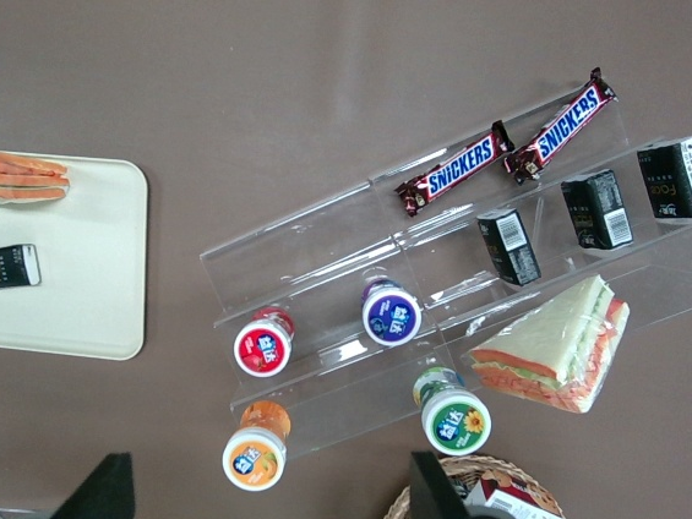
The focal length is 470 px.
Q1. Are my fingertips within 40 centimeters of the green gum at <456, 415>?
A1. yes

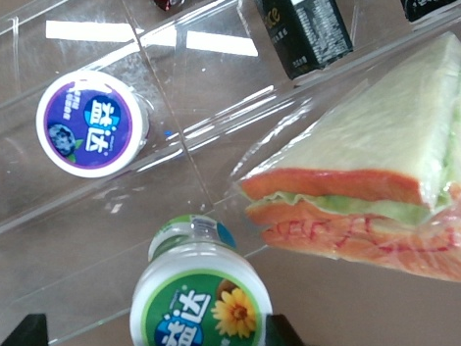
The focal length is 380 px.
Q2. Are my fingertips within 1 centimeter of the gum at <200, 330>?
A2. no

